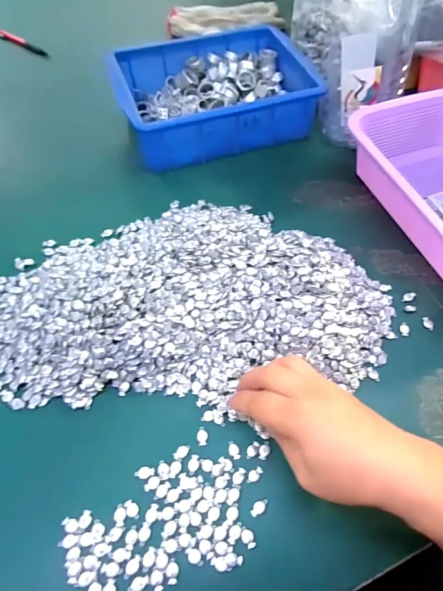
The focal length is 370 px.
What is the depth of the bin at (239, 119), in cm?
50.0
